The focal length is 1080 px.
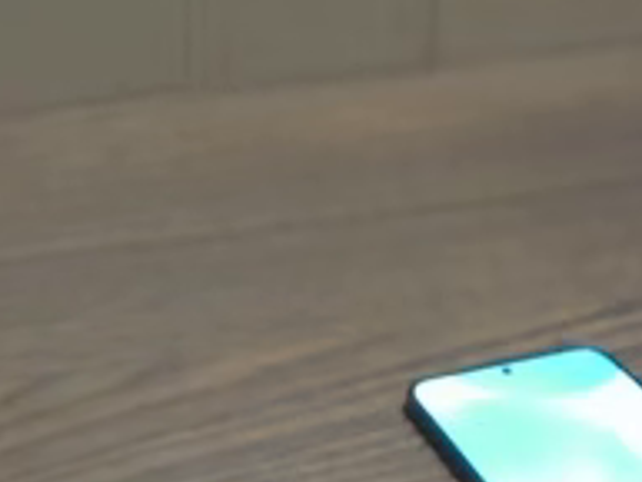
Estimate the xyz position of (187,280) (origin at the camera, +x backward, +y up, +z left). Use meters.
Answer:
(-0.453, -0.017, 0.056)

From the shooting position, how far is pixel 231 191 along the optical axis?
1.720 ft

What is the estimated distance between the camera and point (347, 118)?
0.60 m

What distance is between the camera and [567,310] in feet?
1.48

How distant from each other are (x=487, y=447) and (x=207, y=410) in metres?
0.09

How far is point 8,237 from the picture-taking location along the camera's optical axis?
475 millimetres

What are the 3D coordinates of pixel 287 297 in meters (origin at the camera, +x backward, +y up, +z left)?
(-0.448, -0.023, 0.015)

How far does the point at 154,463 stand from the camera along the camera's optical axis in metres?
0.35

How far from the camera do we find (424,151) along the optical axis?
1.880ft

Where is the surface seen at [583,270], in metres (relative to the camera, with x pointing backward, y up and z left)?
(-0.480, -0.012, -0.101)

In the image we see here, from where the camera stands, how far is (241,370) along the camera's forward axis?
15.87 inches

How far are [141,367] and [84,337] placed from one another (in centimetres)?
2.9

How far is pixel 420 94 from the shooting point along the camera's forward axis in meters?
0.63

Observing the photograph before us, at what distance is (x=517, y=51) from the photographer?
2.271 feet
